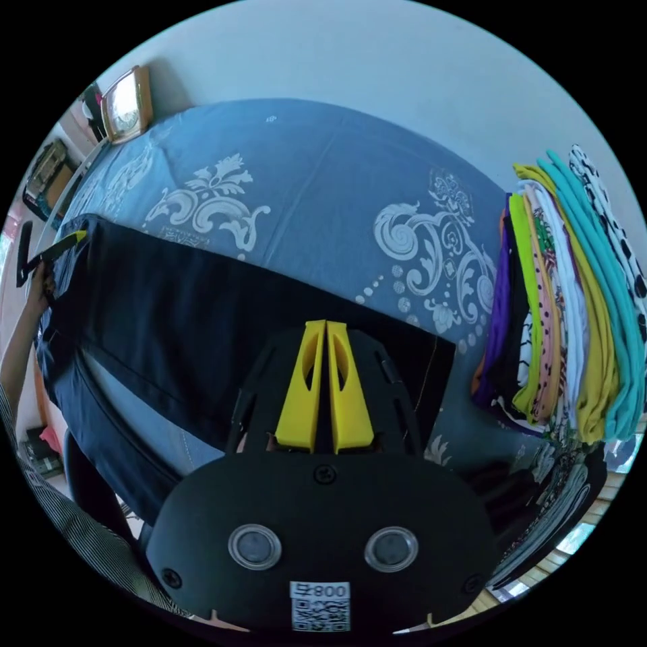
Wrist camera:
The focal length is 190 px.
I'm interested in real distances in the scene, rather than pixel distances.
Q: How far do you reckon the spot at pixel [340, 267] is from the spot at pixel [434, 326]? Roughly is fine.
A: 15 centimetres.
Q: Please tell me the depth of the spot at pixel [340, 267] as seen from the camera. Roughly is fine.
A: 23 centimetres.
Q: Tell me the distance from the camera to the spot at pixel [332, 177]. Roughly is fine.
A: 24 centimetres.
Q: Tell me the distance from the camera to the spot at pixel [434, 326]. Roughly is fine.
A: 23 centimetres.
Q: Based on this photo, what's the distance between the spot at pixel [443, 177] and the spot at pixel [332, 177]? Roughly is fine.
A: 23 centimetres.
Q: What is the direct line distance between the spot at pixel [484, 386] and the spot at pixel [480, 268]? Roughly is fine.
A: 20 centimetres.
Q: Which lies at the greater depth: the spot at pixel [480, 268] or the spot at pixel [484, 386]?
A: The spot at pixel [480, 268].
